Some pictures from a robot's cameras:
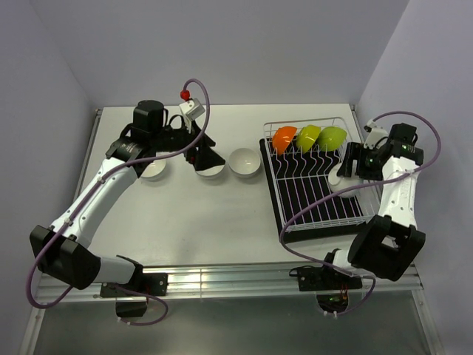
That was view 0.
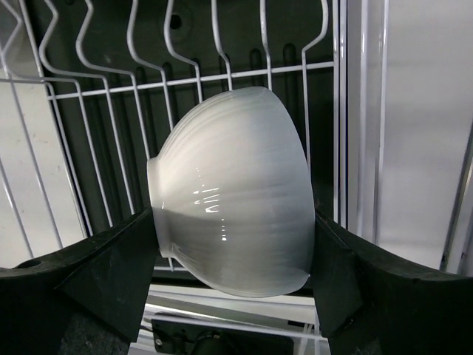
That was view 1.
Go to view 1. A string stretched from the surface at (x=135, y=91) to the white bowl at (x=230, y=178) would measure 0.213 m.
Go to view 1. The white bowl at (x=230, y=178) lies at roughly 0.119 m from the camera.
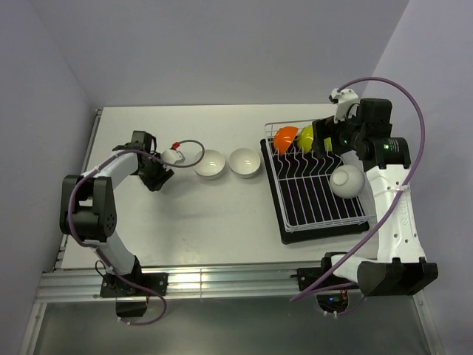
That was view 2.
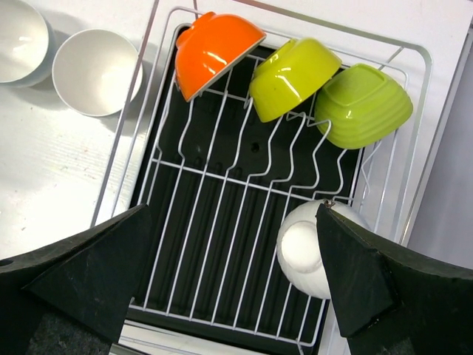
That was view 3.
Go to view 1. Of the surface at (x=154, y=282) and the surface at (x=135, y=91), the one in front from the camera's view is the surface at (x=135, y=91).
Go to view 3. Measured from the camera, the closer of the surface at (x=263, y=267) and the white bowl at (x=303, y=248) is the white bowl at (x=303, y=248).
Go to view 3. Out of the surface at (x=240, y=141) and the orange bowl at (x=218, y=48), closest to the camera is the orange bowl at (x=218, y=48).
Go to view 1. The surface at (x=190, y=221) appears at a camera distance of 0.122 m.
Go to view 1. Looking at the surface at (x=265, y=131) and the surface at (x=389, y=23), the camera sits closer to the surface at (x=265, y=131).
